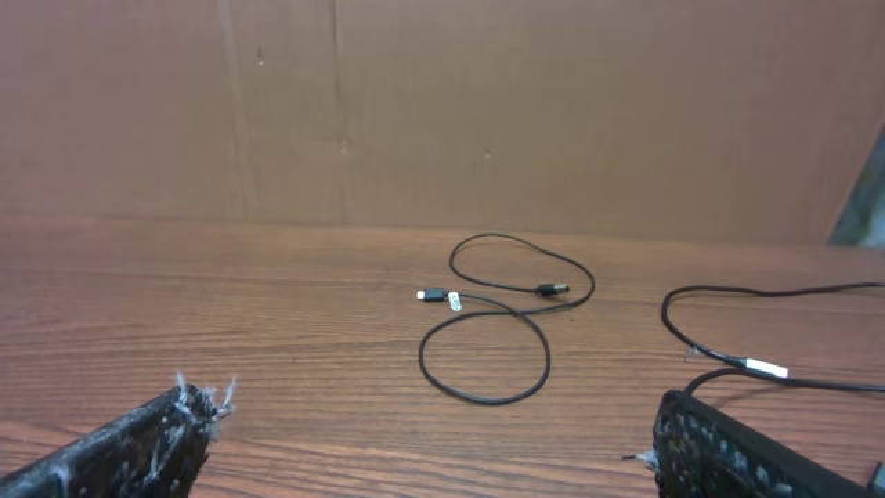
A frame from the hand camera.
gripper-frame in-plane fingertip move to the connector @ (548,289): 0.112m right; 0.165m down.
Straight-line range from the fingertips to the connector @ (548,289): 0.393m.
